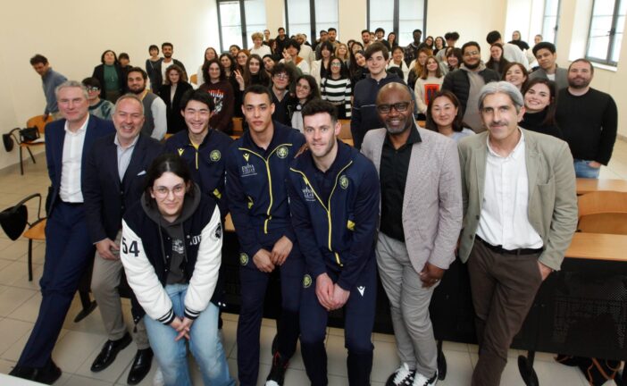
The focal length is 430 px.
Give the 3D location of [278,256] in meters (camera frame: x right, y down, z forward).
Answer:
(-0.19, 0.35, 2.31)

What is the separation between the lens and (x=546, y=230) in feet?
6.57

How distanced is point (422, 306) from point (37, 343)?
2246mm

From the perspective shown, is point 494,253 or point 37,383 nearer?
point 37,383

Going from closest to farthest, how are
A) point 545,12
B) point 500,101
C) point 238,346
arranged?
point 500,101, point 238,346, point 545,12

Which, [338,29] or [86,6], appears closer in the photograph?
[86,6]

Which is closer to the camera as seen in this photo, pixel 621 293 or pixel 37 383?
pixel 37 383

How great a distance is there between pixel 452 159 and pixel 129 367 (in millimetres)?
2345

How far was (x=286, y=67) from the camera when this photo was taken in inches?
179

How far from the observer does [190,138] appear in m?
2.65

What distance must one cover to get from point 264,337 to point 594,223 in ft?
7.59

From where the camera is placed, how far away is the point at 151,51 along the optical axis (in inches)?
367

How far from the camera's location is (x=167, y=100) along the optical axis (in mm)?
5418

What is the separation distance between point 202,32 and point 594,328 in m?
13.8

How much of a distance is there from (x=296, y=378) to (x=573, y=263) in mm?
1672

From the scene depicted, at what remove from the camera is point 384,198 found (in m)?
2.17

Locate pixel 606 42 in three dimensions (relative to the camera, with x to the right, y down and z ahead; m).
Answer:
(5.74, -2.94, 8.34)

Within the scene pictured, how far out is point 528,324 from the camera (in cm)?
232

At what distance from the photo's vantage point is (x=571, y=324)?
229cm

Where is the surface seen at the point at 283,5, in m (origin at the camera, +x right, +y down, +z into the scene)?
(-0.95, -5.95, 13.56)

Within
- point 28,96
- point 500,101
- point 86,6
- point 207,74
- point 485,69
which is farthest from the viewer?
point 86,6

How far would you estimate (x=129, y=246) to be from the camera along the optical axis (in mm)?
2148

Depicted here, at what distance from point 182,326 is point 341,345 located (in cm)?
113
